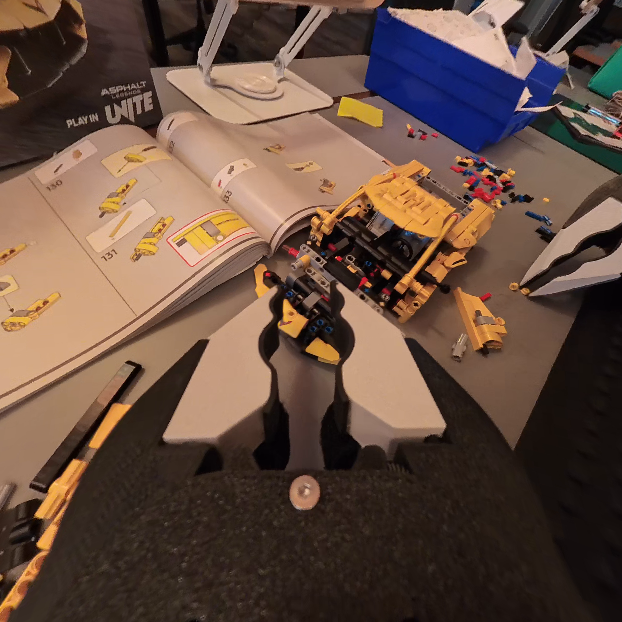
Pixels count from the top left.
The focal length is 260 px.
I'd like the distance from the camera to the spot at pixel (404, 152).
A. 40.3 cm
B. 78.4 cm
A
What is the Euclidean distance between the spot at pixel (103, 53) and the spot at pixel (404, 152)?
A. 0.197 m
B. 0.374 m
B
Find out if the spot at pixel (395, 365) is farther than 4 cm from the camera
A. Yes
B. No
A
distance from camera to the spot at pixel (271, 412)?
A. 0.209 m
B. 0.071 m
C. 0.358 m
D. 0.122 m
B
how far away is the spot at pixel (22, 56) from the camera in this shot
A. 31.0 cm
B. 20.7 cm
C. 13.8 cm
B
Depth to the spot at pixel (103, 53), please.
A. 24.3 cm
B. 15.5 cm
A
